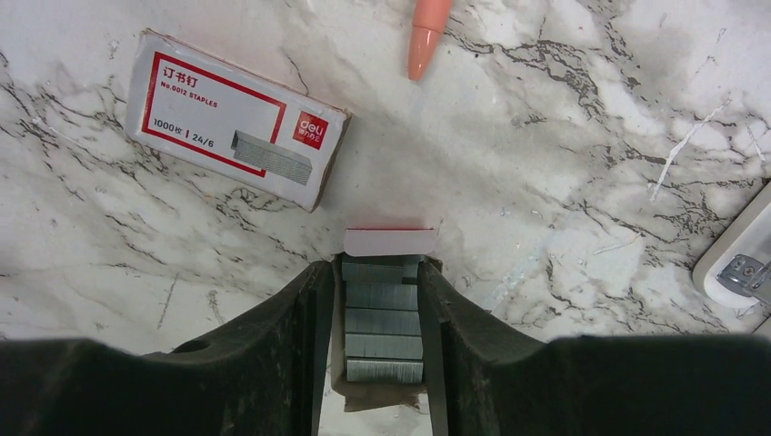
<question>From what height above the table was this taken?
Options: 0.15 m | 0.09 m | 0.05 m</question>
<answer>0.15 m</answer>
